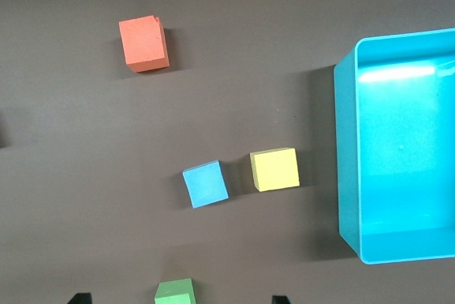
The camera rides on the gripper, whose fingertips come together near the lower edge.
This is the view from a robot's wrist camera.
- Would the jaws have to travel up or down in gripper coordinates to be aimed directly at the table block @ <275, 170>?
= up
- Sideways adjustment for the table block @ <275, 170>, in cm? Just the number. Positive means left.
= -12.5
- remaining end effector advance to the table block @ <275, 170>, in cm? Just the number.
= 32.1
